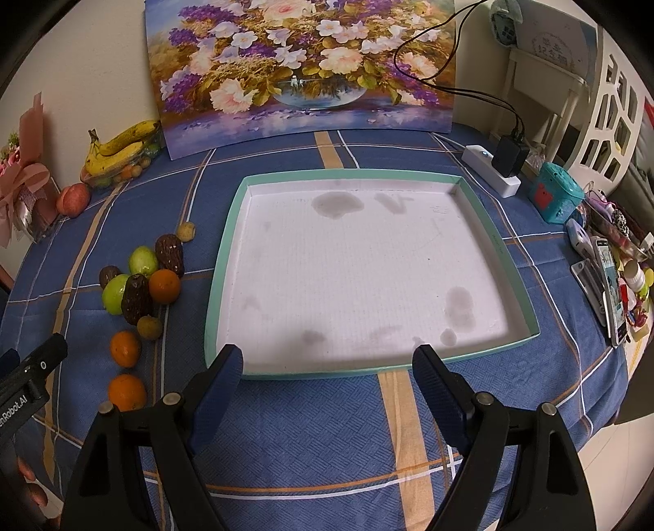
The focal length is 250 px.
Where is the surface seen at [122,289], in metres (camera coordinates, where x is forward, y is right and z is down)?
(0.197, -0.211, 0.009)

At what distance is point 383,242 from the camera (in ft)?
0.836

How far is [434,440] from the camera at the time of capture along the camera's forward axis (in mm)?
154

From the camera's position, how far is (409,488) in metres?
0.133

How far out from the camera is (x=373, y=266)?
0.239 metres

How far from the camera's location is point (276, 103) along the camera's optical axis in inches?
14.00

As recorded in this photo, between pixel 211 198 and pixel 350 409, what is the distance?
303 mm

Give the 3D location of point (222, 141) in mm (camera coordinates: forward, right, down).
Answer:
(387, -194, -260)

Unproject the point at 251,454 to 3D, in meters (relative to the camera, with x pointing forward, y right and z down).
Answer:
(0.151, -0.057, 0.131)

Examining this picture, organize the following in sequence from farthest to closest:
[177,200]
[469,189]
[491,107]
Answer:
[491,107] > [177,200] > [469,189]

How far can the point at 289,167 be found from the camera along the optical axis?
331mm

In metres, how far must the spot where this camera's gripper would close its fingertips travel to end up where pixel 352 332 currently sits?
0.078

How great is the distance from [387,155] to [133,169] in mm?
484

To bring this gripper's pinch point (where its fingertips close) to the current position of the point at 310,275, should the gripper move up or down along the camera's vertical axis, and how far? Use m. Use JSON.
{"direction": "up", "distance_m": 0.042}

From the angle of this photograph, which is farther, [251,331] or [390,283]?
[390,283]

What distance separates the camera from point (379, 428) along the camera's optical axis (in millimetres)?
163

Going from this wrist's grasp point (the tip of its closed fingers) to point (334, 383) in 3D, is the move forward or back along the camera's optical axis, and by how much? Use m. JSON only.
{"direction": "forward", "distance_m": 0.054}

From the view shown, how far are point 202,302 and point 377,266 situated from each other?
173mm

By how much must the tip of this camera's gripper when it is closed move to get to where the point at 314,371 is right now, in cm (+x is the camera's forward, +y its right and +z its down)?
(5.9, -1.0, 3.4)

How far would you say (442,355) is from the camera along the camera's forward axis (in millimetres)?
191

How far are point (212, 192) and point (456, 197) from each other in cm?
33.9

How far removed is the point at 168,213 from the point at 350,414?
333 mm

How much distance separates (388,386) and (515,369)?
13.1 centimetres

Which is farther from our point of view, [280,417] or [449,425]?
[280,417]

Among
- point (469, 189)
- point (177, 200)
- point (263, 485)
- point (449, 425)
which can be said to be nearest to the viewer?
point (449, 425)

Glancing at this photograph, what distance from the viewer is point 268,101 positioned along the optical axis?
0.352 metres
